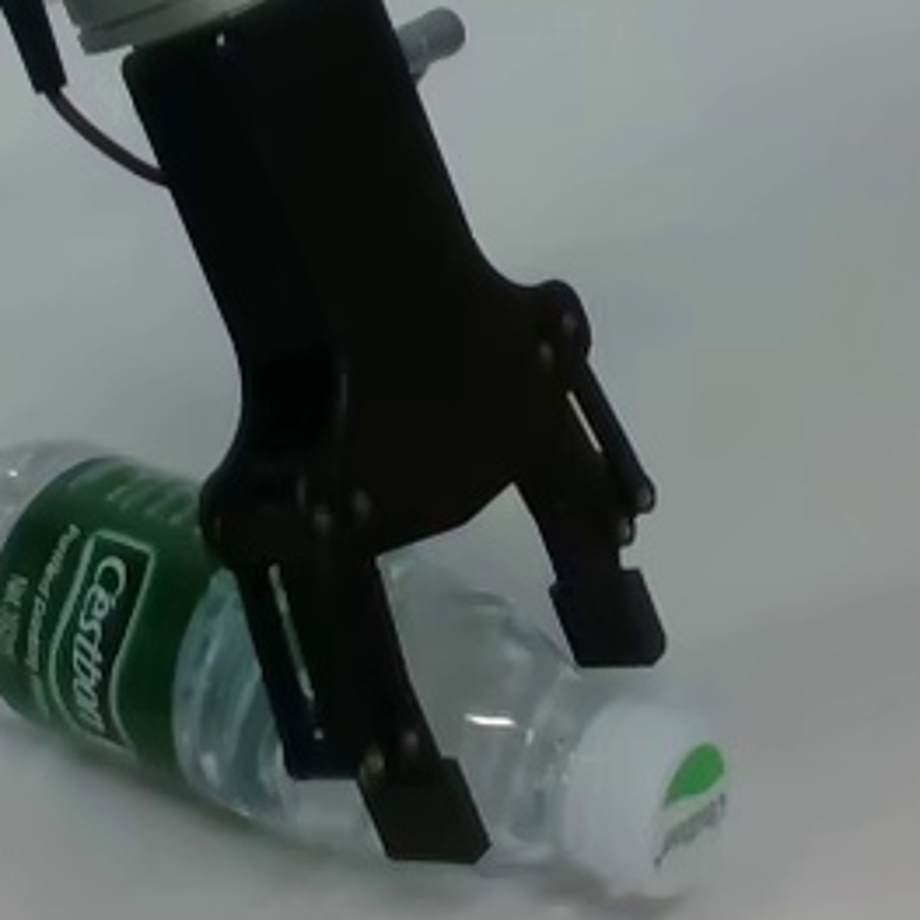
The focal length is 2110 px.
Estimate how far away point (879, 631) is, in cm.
45.8
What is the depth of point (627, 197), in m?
0.674
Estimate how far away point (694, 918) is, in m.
0.391
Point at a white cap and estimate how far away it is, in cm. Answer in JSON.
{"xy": [648, 778], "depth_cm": 37.0}
